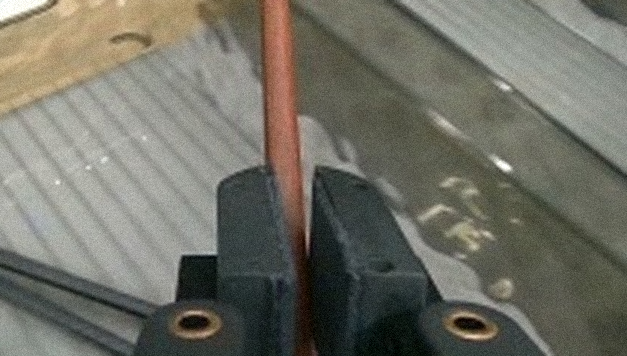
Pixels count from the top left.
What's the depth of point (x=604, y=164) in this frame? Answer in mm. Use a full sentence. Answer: Point (x=604, y=164) appears at a camera distance of 176 mm.
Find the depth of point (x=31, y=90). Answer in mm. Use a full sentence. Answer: Relative to the camera, point (x=31, y=90) sits at a depth of 260 mm.
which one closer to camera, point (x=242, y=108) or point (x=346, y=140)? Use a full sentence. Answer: Of point (x=346, y=140) and point (x=242, y=108), the one nearer the lens is point (x=346, y=140).
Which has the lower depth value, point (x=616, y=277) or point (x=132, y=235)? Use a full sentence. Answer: For point (x=616, y=277) versus point (x=132, y=235), closer to the camera is point (x=616, y=277).
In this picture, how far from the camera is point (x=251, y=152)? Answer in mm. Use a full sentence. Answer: From the lens, point (x=251, y=152) is about 258 mm away.
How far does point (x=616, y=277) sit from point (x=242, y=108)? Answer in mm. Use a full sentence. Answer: The actual distance between point (x=242, y=108) and point (x=616, y=277) is close to 148 mm.
